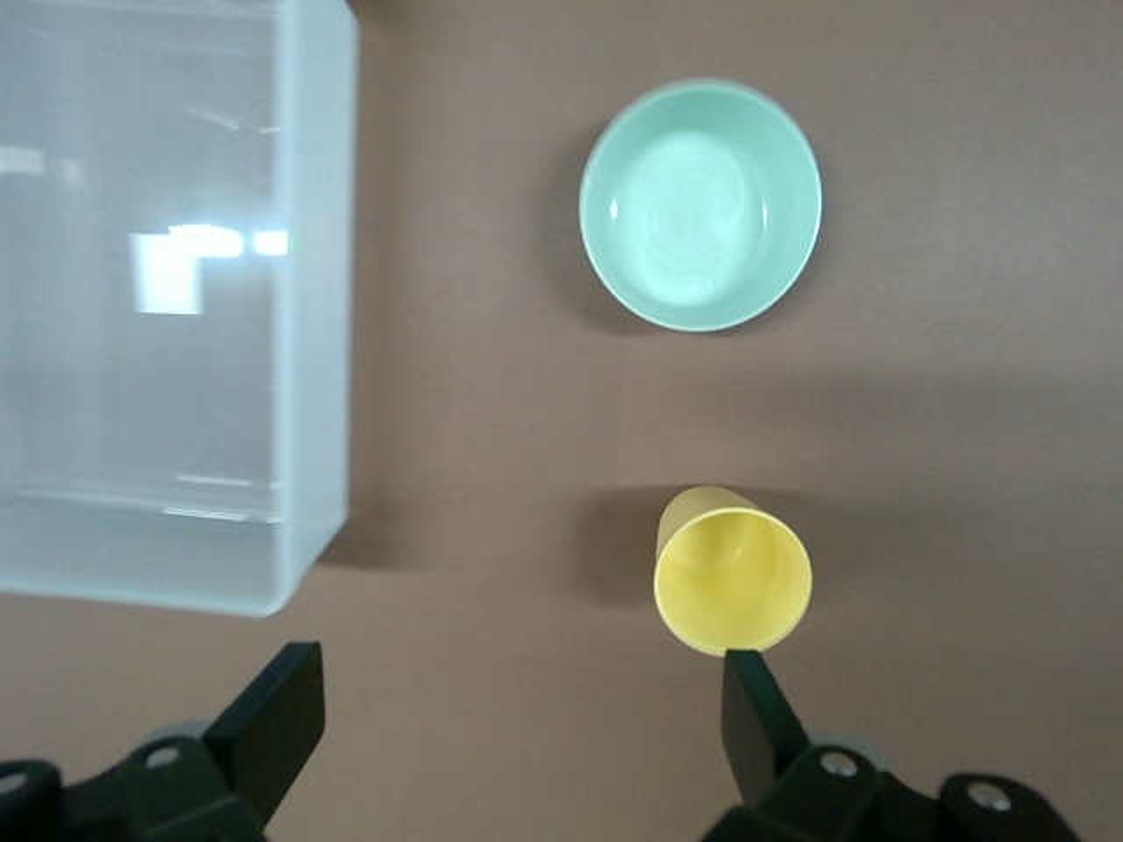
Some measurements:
The answer for where the bowl at pixel column 699, row 185 is vertically in the image relative to the cup at pixel column 730, row 562 is up.
In order to be centred horizontally, the cup at pixel column 730, row 562 would have to be shifted to the left.
